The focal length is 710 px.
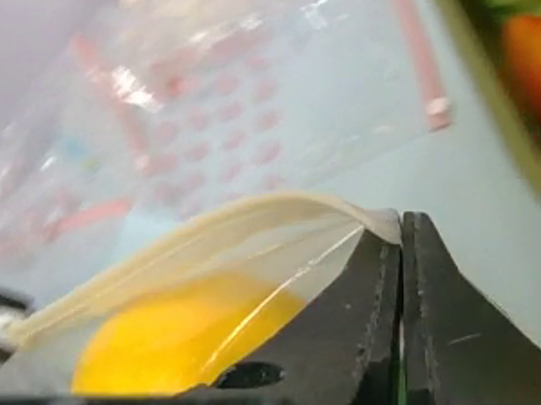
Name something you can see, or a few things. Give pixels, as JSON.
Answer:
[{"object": "zipper", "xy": [227, 216]}]

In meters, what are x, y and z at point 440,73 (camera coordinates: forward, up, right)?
(0.638, 0.126, 0.159)

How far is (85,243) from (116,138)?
6.91 inches

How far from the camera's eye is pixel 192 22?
0.896 m

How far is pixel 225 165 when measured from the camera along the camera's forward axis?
0.730m

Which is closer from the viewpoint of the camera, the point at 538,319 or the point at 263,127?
the point at 538,319

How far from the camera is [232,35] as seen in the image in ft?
2.962

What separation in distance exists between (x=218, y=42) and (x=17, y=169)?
0.293 m

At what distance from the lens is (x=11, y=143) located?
906 mm

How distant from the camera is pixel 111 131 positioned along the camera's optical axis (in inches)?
36.08

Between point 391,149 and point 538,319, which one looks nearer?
point 538,319

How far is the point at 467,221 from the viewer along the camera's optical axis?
49.8cm

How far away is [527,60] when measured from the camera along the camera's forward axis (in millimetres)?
439

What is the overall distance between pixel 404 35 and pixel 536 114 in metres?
0.300

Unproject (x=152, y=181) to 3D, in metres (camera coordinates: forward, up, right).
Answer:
(0.784, 0.026, -0.126)

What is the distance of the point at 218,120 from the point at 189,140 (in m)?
0.039

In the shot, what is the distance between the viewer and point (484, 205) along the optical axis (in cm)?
50.0
